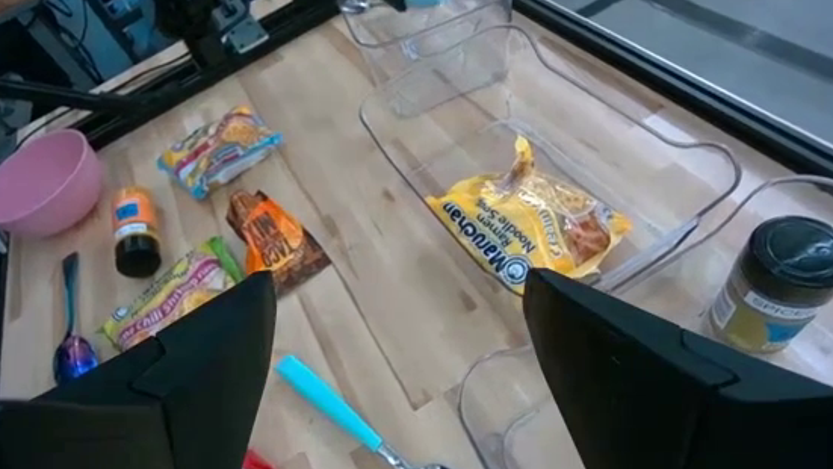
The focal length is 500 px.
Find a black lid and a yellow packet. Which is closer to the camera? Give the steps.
Black lid: pixel (136, 247), depth ≈ 51.3 cm
Yellow packet: pixel (523, 218), depth ≈ 38.4 cm
Comparison: 38.4 < 51.3
Answer: yellow packet
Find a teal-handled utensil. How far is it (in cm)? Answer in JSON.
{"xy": [322, 392], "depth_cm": 38.9}
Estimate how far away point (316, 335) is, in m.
0.434
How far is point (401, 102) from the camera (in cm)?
56.1
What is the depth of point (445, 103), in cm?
56.5
